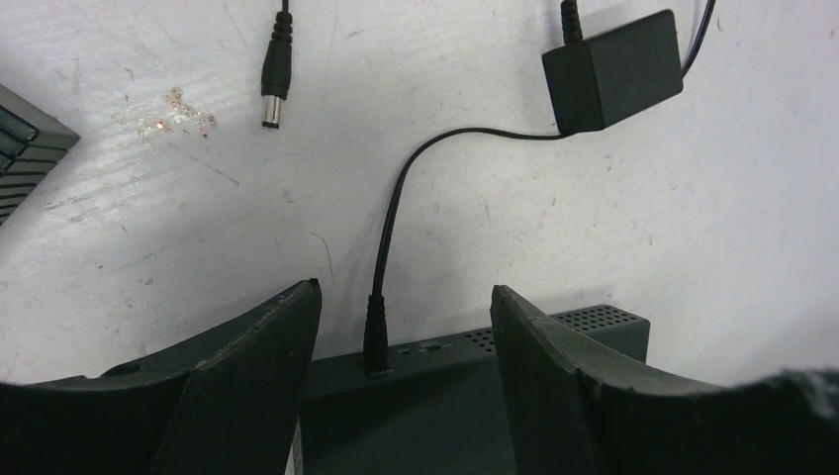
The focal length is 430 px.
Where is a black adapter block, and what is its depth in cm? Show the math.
Location: (612, 73)
Opposite edges: (551, 98), (677, 54)
Size in pixels = √((677 − 551)² + (98 − 54)²) = 133 px
True size ≈ 5.3 cm
Distance from the camera = focal length × true size / size in pixels = 430 × 5.3 / 133 = 17.1 cm
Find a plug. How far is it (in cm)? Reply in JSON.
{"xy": [278, 56], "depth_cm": 13.0}
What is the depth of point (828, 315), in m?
0.324
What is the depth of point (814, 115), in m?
0.270
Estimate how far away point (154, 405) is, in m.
0.060
